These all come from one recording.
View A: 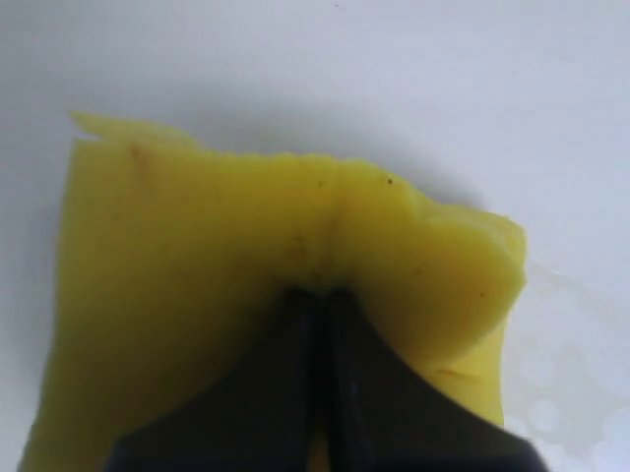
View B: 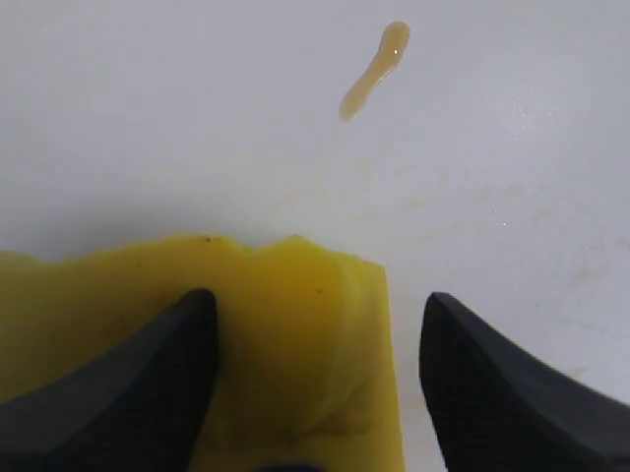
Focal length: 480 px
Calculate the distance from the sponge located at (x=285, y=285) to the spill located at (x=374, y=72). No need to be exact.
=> 11 cm.
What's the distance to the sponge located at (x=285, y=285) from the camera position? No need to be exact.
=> 12 cm.
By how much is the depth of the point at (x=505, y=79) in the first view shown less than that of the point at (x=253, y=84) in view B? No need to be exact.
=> 3 cm.
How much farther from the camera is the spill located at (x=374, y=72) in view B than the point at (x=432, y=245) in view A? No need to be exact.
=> 6 cm.
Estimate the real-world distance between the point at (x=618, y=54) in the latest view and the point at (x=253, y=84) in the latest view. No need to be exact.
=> 14 cm.
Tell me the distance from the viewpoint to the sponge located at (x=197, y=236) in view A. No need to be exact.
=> 12 cm.
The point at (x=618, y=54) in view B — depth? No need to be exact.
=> 18 cm.
